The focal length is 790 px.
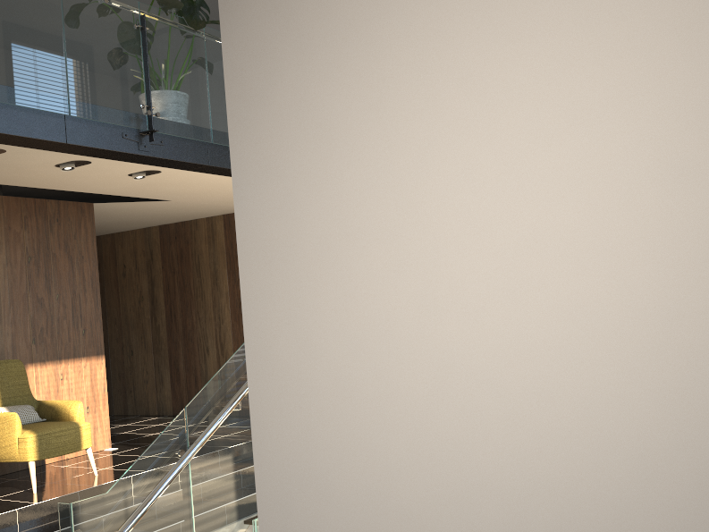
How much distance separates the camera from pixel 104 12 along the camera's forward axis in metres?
6.14

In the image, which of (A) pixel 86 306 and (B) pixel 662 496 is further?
(A) pixel 86 306

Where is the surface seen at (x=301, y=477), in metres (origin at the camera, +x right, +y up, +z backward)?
(-0.04, -0.17, -0.62)

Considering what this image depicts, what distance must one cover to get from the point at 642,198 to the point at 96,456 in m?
8.46

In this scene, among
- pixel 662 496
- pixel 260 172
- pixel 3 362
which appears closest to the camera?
pixel 662 496

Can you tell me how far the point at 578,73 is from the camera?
0.51m

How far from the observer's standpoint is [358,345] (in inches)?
23.4

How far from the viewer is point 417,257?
57 centimetres

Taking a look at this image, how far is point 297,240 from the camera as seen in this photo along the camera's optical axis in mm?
623

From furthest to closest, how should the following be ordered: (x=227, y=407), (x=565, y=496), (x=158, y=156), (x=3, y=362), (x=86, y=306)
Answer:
(x=86, y=306)
(x=3, y=362)
(x=158, y=156)
(x=227, y=407)
(x=565, y=496)

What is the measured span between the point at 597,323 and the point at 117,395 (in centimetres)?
1198

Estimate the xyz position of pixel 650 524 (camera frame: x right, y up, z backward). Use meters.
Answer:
(0.18, -0.16, -0.48)

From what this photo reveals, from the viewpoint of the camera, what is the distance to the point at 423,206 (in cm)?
56

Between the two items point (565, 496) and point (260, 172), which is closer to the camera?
point (565, 496)

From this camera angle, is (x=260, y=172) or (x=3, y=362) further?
(x=3, y=362)

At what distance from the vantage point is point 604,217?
0.50 m

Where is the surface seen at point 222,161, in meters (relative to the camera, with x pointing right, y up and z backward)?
(-1.19, 0.94, -7.20)

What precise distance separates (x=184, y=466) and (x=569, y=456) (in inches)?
151

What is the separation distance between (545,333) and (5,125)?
5.55m

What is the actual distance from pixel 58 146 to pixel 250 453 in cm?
279

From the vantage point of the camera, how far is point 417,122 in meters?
0.57

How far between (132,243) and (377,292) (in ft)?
37.5

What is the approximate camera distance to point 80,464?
778 centimetres
